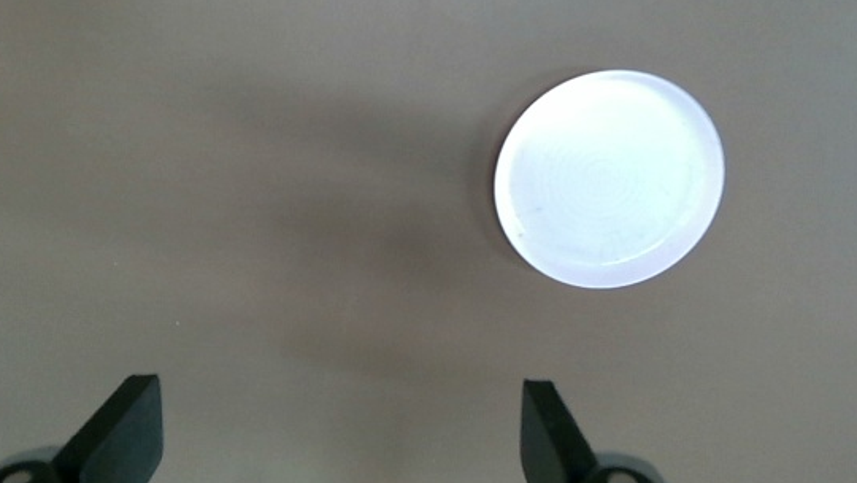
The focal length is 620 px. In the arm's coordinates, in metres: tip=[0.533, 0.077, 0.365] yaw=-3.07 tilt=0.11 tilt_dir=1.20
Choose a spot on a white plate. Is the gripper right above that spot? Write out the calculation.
White plate: pixel (608, 183)
Going straight down, the gripper lands at: (391, 147)
Error right in the picture: about 0.183 m
Error up in the picture: about -0.031 m
Picture right, in the arm's axes = (cos(yaw), sin(yaw)) = (cos(-3.07), sin(-3.07)) = (-0.997, -0.072)
Picture up, in the arm's axes = (-sin(yaw), cos(yaw)) = (0.072, -0.997)
Move = error right * picture right + error up * picture up = 0.183 * (-0.997, -0.072) + (-0.031) * (0.072, -0.997) = (-0.185, 0.018) m
Goal = tip + move = (0.533, 0.077) + (-0.185, 0.018) = (0.348, 0.095) m
Length of the move = sqrt((-0.185)^2 + 0.018^2) = 0.186 m
Lined up (within 0.02 m)? 0.186 >= 0.02, so no
